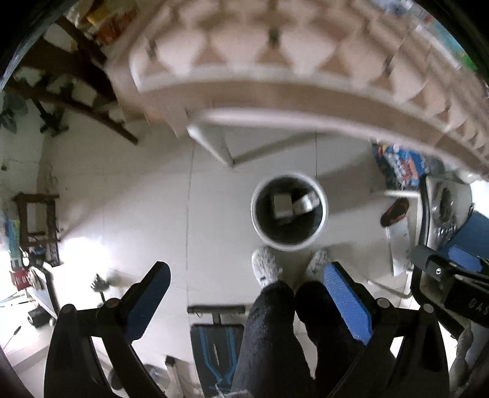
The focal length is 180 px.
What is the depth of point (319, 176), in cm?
84.4
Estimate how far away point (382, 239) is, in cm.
80.8
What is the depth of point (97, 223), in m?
0.91
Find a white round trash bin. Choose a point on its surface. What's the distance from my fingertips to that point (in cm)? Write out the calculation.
Where the fingertips would meet: at (243, 255), depth ≈ 13.1 cm
White round trash bin: at (287, 234), depth ≈ 67.2 cm
Forward = object depth − fingertip depth = 67.2 − 13.1 = 54.1 cm
Right of the fingertips ≈ 16.3 cm
Down from the fingertips ≈ 6.6 cm
Total distance = √(forward² + right² + down²) = √(54.1² + 16.3² + 6.6²) = 56.9 cm
